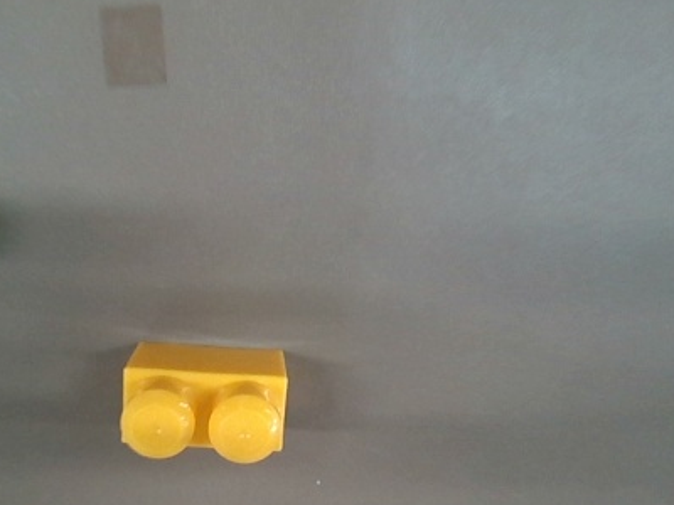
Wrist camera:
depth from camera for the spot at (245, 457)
23.0 cm
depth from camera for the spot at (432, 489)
29.6 cm
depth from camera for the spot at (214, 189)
26.5 cm
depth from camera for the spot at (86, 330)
26.4 cm
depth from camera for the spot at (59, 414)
26.6 cm
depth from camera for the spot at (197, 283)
26.9 cm
